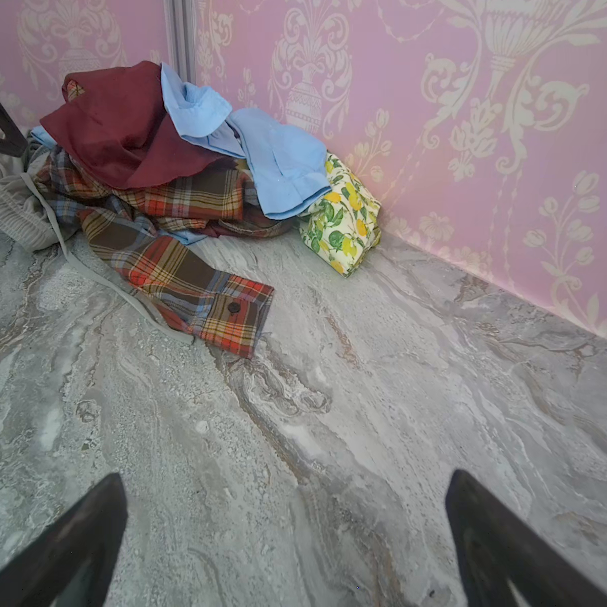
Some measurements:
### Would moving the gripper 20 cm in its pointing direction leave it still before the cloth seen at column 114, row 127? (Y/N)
Y

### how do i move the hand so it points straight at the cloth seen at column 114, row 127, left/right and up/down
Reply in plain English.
To face the cloth seen at column 114, row 127 head-on, the hand should translate 19.5 cm to the left and 7.2 cm up.

